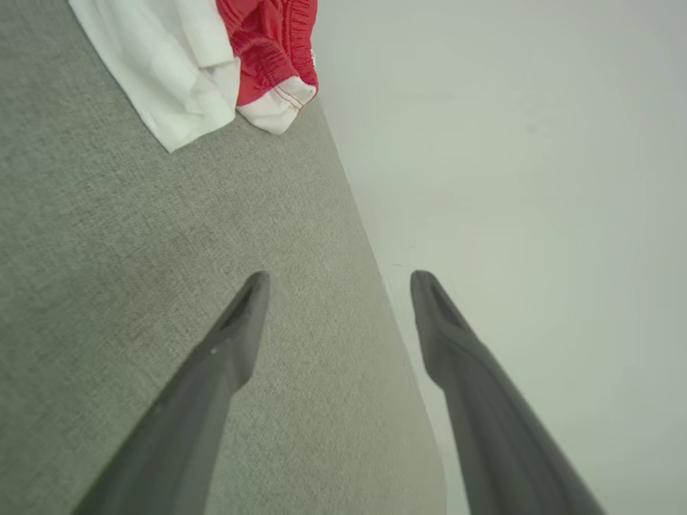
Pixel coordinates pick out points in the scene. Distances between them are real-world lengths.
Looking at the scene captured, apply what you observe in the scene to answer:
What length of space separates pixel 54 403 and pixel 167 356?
0.04 m

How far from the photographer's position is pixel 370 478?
0.954ft

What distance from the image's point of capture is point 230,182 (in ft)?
0.63

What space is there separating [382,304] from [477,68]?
36.1cm

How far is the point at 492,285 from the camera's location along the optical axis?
65.4 centimetres

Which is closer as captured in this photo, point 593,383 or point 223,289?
point 223,289

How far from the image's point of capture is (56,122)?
0.12 meters

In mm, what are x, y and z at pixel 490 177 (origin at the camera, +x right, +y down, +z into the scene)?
(236, -129, 562)

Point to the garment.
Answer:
(212, 65)

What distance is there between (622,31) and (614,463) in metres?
0.96

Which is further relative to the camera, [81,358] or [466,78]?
[466,78]

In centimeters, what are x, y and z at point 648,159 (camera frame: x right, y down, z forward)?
(44.8, -14.5, 50.4)

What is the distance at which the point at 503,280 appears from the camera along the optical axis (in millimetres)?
645

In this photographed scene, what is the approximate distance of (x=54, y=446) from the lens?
3.98 inches

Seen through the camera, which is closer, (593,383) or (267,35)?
(267,35)

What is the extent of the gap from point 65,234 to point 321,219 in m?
0.20

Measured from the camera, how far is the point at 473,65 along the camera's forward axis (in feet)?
1.62

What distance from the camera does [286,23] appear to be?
0.22 metres
